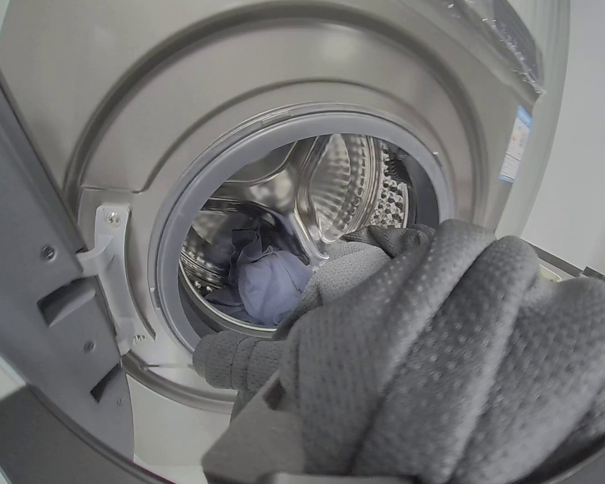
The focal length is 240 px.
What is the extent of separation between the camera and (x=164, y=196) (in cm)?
15.0

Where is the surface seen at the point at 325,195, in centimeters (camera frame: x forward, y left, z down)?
(51.5, -4.9, -10.2)

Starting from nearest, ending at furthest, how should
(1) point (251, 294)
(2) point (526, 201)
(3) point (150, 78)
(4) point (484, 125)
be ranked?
1. (3) point (150, 78)
2. (4) point (484, 125)
3. (1) point (251, 294)
4. (2) point (526, 201)

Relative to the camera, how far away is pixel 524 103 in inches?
7.90

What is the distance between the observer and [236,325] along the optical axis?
320 mm

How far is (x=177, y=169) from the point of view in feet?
0.476

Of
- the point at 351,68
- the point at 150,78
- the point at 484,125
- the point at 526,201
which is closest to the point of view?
the point at 150,78

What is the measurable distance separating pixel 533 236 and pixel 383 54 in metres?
2.547

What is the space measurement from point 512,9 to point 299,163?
43.6 centimetres

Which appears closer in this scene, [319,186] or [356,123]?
[356,123]

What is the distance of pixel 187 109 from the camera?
13.0 centimetres

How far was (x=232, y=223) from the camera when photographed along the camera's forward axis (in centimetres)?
50.1

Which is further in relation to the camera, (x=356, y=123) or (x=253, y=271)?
(x=253, y=271)

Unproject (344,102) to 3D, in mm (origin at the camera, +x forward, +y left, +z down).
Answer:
(154, -29, -103)

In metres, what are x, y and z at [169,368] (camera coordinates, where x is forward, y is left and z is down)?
(0.226, 0.139, 0.132)

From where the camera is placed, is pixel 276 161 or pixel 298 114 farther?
pixel 276 161

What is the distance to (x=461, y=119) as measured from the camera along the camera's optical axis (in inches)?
7.40

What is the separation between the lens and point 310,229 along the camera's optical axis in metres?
0.537

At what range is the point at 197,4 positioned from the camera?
0.092 metres

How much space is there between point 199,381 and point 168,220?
7.54 inches

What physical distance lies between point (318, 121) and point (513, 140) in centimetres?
29.5

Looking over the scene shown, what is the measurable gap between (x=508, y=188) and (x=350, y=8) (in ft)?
1.109

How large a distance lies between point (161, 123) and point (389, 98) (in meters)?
0.171
